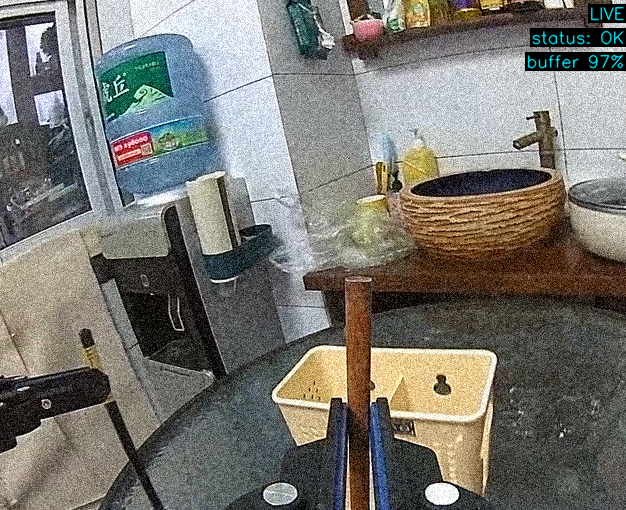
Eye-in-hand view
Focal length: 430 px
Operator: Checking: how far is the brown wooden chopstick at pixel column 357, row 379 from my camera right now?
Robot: Roughly 11.8cm from the viewpoint.
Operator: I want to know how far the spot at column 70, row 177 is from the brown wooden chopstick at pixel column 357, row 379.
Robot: That's roughly 123.8cm.
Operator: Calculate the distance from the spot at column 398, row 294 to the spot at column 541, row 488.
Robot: Approximately 73.9cm.
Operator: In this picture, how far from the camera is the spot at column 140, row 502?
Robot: Roughly 39.7cm.
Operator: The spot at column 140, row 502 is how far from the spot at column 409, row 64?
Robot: About 122.9cm.
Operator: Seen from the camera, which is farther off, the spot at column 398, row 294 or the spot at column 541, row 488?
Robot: The spot at column 398, row 294, I'd say.
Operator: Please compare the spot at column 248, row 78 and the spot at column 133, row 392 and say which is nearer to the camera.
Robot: The spot at column 248, row 78, it seems.
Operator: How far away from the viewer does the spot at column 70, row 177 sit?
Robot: Somewhere near 108.6cm.
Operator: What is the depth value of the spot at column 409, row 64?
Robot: Looks like 115.6cm.
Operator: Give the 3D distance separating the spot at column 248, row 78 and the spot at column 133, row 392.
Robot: They're about 92.5cm apart.
